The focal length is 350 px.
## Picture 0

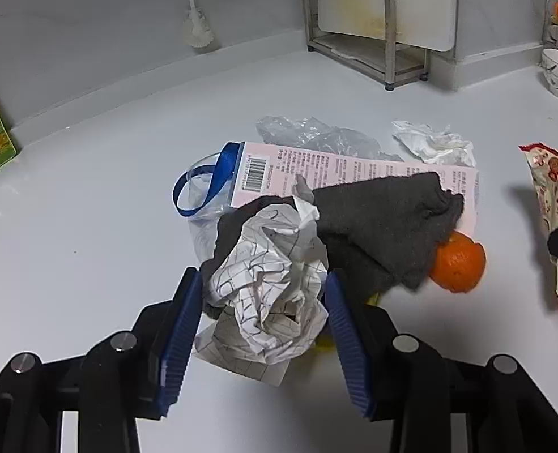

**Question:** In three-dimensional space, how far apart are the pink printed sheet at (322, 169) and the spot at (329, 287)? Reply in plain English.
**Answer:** Around 0.148 m, point to point.

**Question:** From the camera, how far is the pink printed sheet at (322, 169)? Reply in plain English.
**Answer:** I'd estimate 0.251 m.

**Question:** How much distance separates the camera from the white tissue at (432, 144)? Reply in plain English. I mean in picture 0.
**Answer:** 0.295 m from the camera.

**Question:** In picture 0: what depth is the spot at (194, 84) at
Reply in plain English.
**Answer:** Roughly 0.505 m.

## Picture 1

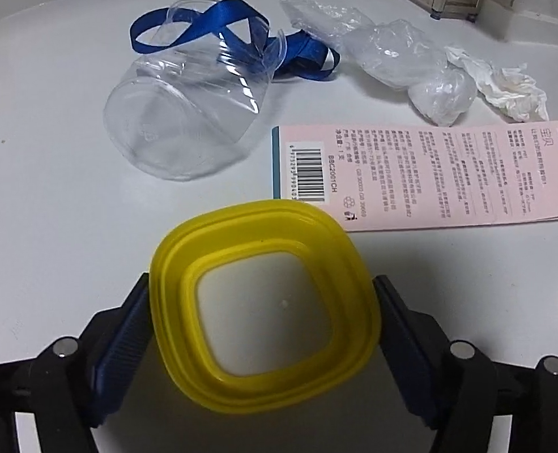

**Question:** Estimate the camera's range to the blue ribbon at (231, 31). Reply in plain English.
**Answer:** Roughly 0.147 m from the viewpoint.

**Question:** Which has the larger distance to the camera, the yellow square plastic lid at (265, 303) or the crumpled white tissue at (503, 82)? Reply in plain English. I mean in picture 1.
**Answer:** It would be the crumpled white tissue.

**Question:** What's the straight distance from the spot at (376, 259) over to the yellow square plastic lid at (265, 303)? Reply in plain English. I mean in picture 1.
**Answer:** I get 0.050 m.

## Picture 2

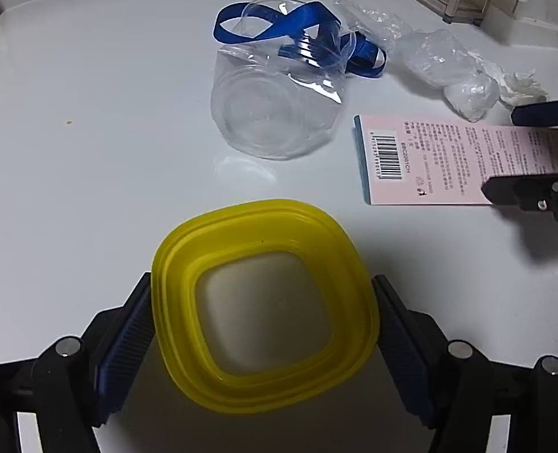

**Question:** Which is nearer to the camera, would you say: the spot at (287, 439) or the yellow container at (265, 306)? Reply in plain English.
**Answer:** Closer: the spot at (287, 439)

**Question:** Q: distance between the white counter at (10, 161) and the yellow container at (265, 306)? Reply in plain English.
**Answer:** It comes to 0.167 m.

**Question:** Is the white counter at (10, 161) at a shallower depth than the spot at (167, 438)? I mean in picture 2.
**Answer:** no

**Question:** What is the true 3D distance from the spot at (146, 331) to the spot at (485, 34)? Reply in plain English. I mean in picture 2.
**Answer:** It's about 0.493 m.

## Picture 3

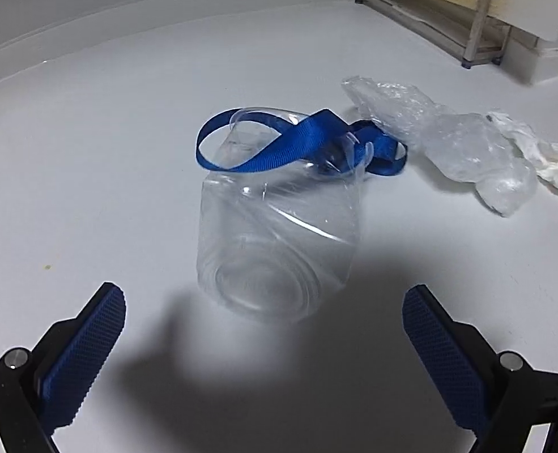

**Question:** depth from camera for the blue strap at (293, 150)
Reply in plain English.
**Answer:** Roughly 0.150 m from the viewpoint.

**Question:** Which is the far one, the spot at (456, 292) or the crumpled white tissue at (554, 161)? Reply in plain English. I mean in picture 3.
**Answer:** It would be the crumpled white tissue at (554, 161).

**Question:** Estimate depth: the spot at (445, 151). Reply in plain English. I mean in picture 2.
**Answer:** Maybe 0.181 m.

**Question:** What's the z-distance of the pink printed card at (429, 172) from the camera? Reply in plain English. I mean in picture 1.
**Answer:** I'd estimate 0.153 m.

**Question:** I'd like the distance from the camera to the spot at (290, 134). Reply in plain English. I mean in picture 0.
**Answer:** That's 0.304 m.

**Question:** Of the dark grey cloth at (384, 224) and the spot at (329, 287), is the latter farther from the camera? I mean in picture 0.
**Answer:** no

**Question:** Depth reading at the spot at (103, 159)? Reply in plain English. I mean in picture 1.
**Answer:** I'd say 0.160 m.

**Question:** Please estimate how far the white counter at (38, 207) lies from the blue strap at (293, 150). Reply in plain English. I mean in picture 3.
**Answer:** 0.167 m or so.

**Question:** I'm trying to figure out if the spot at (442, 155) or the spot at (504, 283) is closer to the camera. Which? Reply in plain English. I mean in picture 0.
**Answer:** The spot at (504, 283).

